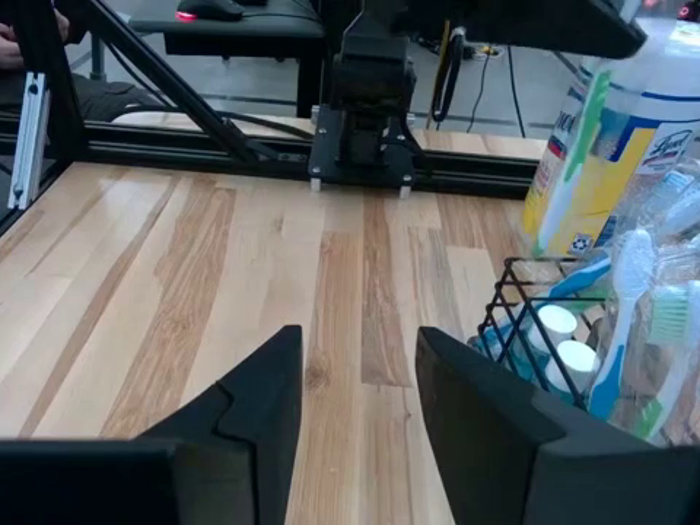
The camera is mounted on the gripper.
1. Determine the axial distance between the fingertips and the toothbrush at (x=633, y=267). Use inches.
3.9 inches.
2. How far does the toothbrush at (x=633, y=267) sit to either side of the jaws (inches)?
5.2 inches right.
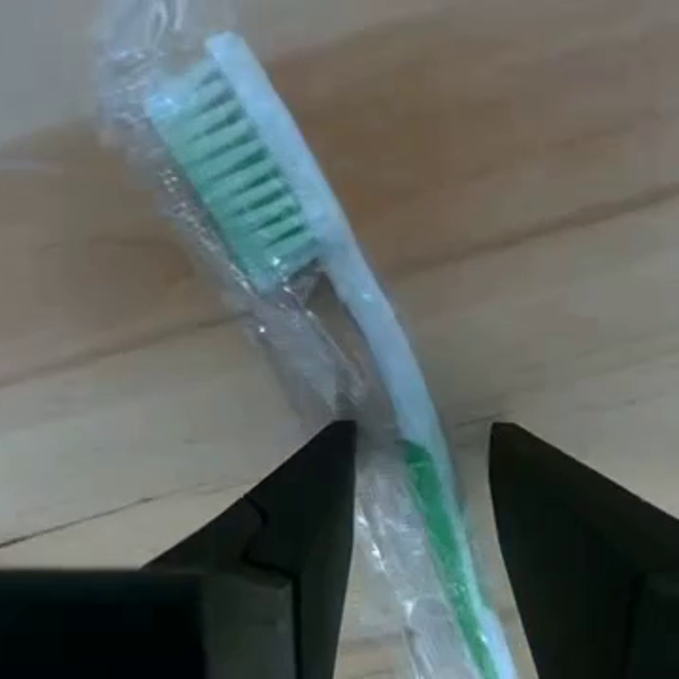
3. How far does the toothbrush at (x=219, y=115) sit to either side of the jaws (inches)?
1.2 inches left.
